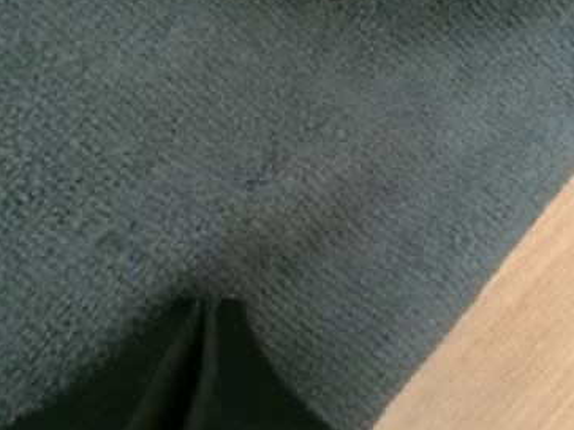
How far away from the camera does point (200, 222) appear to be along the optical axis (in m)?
0.111

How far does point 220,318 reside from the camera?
0.104 metres

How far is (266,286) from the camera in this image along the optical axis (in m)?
0.115

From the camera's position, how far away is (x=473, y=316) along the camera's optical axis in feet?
0.418

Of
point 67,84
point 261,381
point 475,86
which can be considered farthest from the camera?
point 475,86

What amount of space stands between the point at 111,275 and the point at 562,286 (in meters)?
0.094

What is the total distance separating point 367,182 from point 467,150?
24mm

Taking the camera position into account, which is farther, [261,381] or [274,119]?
[274,119]

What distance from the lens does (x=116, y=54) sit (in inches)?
4.26

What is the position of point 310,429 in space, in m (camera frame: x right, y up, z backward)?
(0.003, -0.023, -0.069)

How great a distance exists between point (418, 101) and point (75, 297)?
7.6cm

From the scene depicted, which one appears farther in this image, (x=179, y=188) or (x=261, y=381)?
(x=179, y=188)

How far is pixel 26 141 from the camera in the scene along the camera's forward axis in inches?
4.08

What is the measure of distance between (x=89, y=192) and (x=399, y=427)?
7.3 cm

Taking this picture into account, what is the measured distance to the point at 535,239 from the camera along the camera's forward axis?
0.435 ft

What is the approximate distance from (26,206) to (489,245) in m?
0.089

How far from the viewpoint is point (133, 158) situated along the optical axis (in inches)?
4.26

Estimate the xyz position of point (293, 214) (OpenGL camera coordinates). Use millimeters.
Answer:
(1, 0, -116)

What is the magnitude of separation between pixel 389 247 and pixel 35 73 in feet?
0.240

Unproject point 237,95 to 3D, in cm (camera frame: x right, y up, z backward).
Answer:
(-0.9, 2.3, -11.4)

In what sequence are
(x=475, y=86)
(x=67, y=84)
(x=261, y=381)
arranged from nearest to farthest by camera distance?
1. (x=261, y=381)
2. (x=67, y=84)
3. (x=475, y=86)

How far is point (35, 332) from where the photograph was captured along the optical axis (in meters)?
0.103
